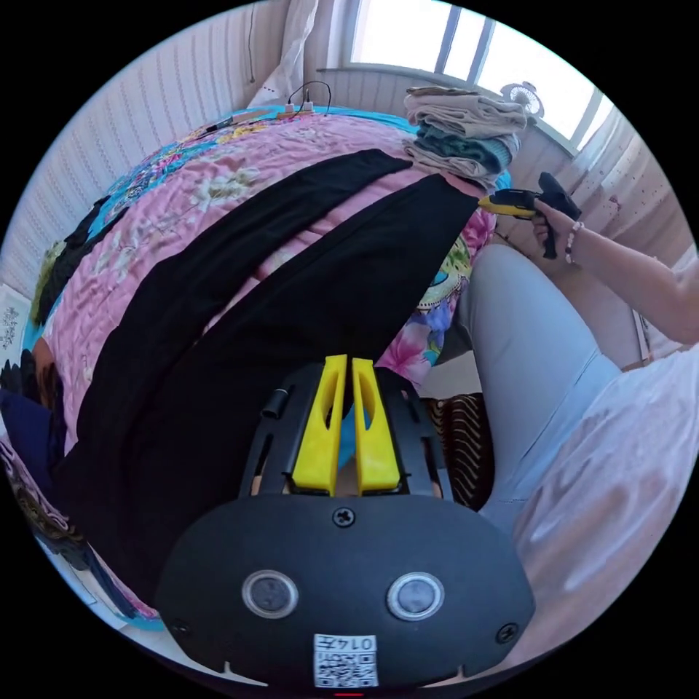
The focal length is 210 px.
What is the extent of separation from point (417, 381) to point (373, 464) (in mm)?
233

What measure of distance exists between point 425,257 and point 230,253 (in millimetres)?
276

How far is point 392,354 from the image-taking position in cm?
25.7

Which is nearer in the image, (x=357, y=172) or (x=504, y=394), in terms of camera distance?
(x=504, y=394)

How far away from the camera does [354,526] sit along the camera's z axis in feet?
0.143

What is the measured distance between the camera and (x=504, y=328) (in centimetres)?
25.4

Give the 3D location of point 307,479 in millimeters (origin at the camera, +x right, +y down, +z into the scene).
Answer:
(-15, 41, 61)

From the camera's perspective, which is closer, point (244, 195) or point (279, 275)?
point (279, 275)

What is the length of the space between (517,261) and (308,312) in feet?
1.231

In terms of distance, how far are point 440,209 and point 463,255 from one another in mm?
97

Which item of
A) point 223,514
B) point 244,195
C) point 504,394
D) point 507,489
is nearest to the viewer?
point 223,514

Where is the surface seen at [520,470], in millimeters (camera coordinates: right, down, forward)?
(207, 139, 177)

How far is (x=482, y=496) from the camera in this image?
21.2cm

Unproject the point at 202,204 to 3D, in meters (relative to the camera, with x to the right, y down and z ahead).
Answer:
(-0.310, -0.317, 0.287)

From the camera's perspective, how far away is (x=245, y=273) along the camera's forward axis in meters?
0.225

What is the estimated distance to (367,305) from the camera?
0.764 feet

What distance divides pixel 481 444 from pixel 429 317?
20.1 cm

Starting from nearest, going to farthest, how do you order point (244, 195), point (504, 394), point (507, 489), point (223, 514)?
point (223, 514) → point (507, 489) → point (504, 394) → point (244, 195)

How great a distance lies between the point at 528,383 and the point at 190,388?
398 millimetres

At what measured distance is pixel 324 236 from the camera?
0.829 feet

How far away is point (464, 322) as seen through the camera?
34.3cm

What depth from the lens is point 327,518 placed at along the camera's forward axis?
45 mm

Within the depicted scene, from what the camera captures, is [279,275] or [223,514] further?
[279,275]
